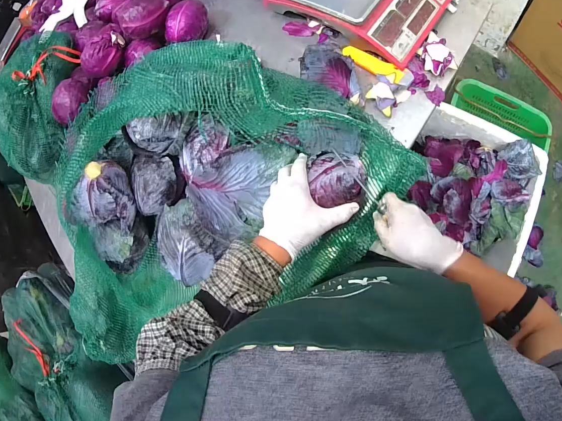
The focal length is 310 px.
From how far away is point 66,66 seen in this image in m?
0.585

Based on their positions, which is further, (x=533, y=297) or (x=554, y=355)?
(x=533, y=297)

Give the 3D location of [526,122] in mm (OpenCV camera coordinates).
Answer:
(917, -312, 854)

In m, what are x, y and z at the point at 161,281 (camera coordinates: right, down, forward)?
(-0.237, 0.142, 0.566)

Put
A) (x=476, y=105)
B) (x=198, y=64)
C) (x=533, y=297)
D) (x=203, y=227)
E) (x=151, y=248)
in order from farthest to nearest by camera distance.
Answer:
(x=476, y=105) → (x=151, y=248) → (x=203, y=227) → (x=198, y=64) → (x=533, y=297)

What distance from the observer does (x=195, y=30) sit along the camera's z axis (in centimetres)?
55.7

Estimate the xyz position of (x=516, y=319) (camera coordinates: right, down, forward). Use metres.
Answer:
(0.270, 0.140, 0.268)

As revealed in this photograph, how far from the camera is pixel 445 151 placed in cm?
76.2

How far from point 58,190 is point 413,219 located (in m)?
0.562

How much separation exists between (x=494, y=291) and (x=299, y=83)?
0.434m

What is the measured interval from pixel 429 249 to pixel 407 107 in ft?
0.844

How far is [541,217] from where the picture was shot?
1026mm

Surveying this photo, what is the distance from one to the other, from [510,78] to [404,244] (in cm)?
138.7

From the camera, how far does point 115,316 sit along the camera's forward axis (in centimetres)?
53.2

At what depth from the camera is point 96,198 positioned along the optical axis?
0.448 metres

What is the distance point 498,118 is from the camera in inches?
35.31

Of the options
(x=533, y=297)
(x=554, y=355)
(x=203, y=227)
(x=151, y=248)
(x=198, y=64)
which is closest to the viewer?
(x=554, y=355)

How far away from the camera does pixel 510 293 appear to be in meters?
0.278

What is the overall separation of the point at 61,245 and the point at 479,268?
1015mm

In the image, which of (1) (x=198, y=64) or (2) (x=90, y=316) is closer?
(1) (x=198, y=64)

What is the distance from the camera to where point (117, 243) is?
51.7 cm

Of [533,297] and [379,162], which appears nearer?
[533,297]

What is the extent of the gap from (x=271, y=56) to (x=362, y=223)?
373 mm
